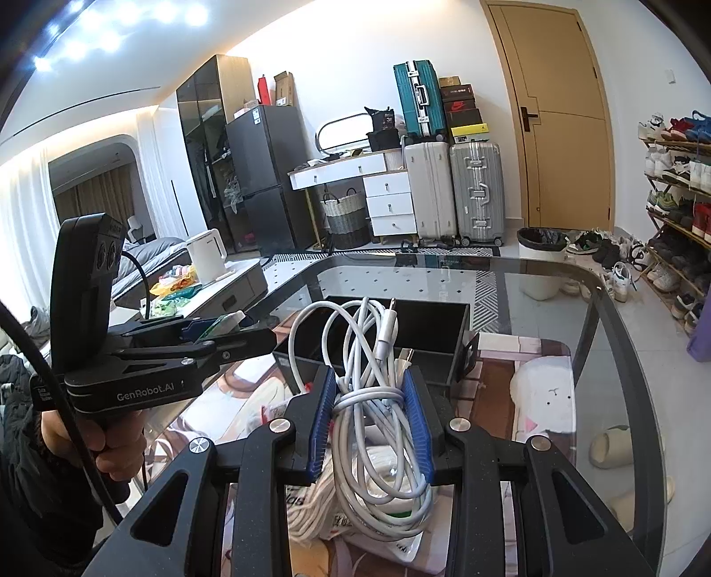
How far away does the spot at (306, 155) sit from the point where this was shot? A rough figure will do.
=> 2.3 m.
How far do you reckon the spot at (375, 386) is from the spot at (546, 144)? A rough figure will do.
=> 2.4 m.
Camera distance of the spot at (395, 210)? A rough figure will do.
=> 1.9 m.
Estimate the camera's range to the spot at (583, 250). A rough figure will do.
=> 1.4 m.
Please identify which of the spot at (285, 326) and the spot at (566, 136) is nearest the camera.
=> The spot at (285, 326).
